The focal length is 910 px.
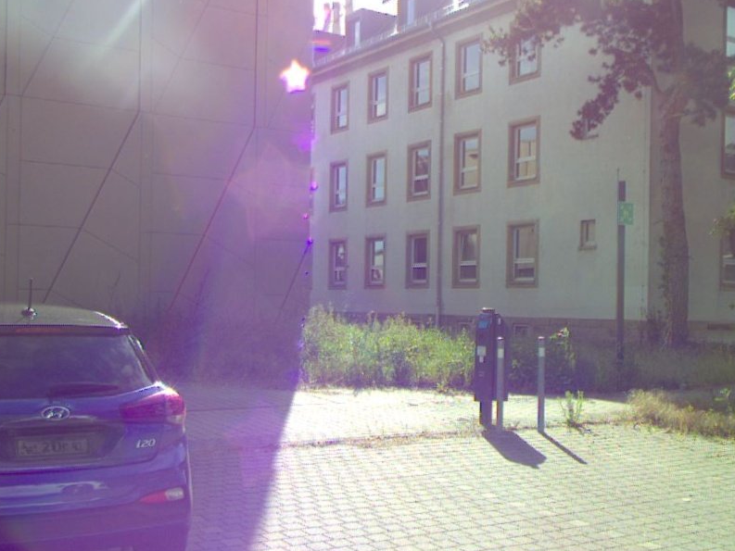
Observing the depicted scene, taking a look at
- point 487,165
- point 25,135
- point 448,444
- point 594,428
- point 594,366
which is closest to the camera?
point 448,444

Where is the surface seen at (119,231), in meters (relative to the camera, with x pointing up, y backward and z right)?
(0.87, -18.62, -5.17)

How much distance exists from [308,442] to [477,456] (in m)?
1.70

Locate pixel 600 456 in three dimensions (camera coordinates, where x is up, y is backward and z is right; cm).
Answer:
(-172, -917, 228)

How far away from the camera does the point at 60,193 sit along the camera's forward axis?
17946 millimetres

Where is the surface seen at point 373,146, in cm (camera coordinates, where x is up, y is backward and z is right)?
(531, -3959, 20)

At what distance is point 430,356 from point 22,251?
8239 millimetres

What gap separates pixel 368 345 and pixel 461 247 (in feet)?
68.2

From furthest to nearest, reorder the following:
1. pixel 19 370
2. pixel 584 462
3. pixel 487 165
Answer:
pixel 487 165
pixel 584 462
pixel 19 370

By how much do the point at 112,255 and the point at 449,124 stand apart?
64.3ft

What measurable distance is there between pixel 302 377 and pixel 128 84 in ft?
26.2

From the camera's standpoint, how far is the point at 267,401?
12.0 metres

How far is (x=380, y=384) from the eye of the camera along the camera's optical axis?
555 inches

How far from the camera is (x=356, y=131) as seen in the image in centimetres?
4070

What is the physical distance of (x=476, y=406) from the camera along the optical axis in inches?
452

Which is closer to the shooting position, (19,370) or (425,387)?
(19,370)

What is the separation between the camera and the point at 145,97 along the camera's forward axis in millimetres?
18998

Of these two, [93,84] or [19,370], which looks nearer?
[19,370]

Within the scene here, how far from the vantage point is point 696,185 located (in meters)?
29.5

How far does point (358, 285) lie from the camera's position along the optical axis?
40.3 meters

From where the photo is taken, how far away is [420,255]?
122 ft

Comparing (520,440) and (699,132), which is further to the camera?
(699,132)

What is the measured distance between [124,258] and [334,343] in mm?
5184
